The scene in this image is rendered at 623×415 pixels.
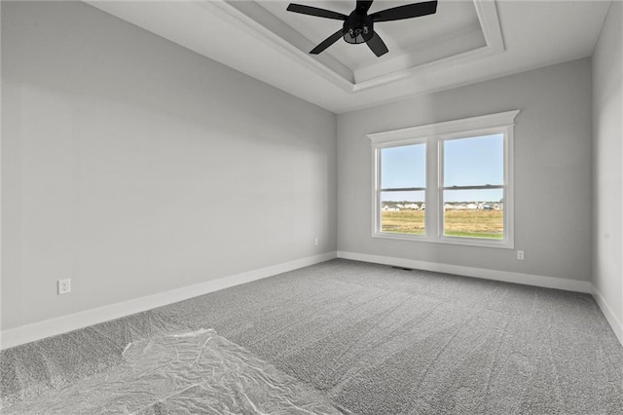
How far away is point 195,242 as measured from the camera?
11.4 feet

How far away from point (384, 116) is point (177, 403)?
4.82 meters

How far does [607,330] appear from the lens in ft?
8.18

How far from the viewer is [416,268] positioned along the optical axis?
4801mm

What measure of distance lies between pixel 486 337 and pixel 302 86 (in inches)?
150

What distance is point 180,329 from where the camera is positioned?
254 cm

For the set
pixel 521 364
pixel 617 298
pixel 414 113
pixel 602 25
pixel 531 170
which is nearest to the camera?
pixel 521 364

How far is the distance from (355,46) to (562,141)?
9.28 ft

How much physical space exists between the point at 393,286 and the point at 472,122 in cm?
260

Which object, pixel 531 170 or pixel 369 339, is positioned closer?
pixel 369 339

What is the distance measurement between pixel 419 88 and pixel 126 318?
4688 millimetres

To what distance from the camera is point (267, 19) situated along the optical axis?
127 inches

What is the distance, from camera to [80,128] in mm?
2588

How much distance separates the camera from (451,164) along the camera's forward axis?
457 centimetres

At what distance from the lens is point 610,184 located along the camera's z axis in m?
2.65

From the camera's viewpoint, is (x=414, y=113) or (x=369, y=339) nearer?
(x=369, y=339)

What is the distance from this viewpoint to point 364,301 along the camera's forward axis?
3271 millimetres

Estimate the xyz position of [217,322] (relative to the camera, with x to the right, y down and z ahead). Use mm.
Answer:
(-848, 1042, 2697)

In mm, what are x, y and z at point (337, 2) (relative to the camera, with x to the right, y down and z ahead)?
(269, -2138, 3117)

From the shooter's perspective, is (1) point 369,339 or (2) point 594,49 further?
(2) point 594,49

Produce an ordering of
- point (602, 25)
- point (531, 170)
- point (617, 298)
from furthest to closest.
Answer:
point (531, 170) > point (602, 25) > point (617, 298)

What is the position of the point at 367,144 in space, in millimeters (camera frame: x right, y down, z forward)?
(1006, -1129, 5371)

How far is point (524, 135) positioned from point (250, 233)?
3.86 meters
